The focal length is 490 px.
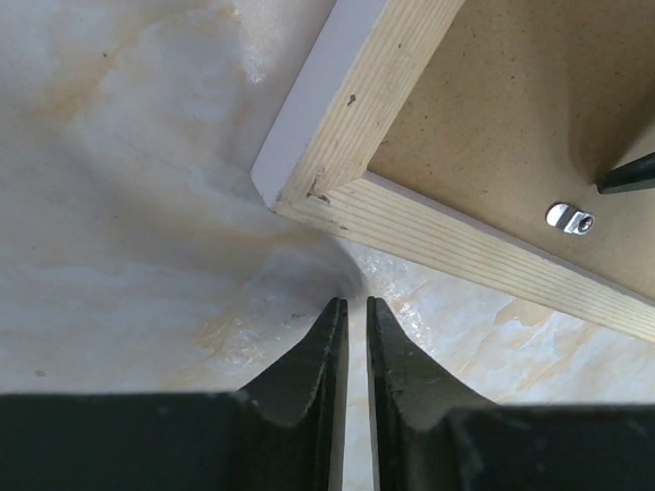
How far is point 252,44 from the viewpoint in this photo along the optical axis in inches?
4.03

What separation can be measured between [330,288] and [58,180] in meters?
0.075

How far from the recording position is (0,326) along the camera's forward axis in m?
0.117

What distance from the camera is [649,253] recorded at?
178mm

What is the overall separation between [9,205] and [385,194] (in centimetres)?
7.9

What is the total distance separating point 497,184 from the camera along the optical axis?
133 mm

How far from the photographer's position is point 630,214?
161mm

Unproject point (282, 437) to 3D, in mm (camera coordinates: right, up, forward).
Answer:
(-3, -14, 37)

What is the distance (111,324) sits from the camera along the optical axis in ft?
0.417

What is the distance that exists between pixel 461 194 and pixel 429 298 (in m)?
0.047

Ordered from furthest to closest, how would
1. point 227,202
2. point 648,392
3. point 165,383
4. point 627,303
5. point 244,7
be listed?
point 648,392, point 627,303, point 165,383, point 227,202, point 244,7

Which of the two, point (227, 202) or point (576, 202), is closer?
point (227, 202)

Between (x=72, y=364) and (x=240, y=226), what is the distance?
56mm

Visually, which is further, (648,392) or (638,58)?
(648,392)

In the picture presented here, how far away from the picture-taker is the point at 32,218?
4.19 inches

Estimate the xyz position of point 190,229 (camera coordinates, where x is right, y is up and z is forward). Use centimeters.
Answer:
(-3.3, 0.4, 12.1)

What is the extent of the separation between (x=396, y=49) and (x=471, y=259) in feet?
0.203

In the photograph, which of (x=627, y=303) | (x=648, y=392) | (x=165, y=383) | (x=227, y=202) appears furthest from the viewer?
(x=648, y=392)

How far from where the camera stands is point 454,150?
0.399ft

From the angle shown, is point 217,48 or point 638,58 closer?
point 217,48

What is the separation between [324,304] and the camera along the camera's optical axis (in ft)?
0.488

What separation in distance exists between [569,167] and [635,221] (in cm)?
4.7

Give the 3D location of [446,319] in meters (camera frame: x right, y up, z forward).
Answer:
(0.043, -0.026, 0.174)
